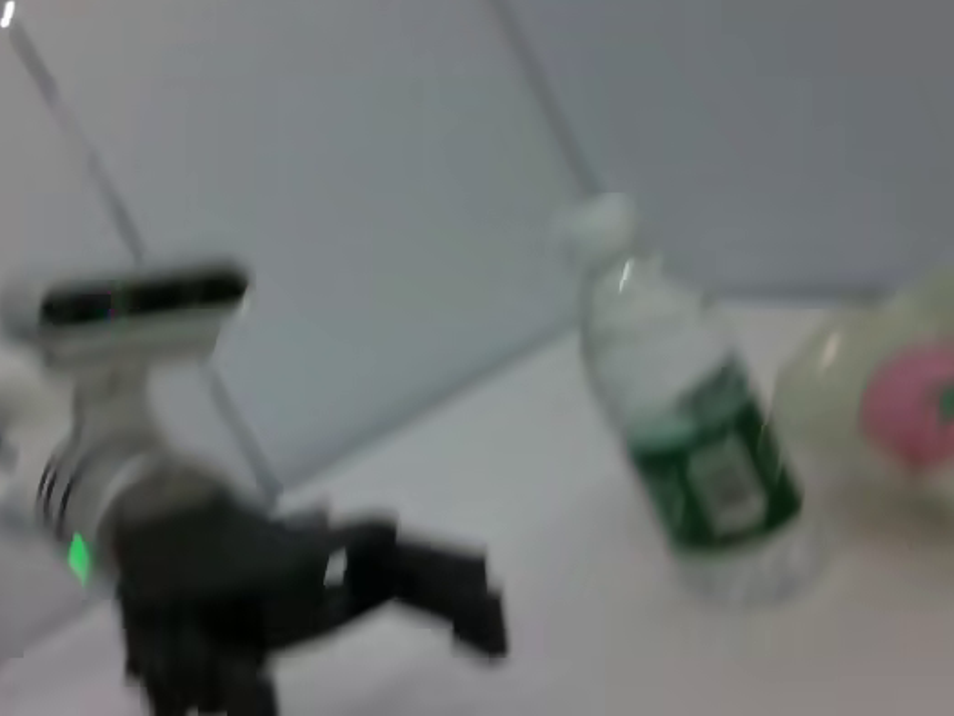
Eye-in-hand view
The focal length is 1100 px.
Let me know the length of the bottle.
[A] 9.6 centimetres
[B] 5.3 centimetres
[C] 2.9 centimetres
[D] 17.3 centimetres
D
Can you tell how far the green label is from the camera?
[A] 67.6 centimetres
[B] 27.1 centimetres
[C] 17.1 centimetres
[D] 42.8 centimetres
D
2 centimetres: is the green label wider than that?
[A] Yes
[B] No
A
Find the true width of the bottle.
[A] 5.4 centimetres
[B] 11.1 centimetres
A
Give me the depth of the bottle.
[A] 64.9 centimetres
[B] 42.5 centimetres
B
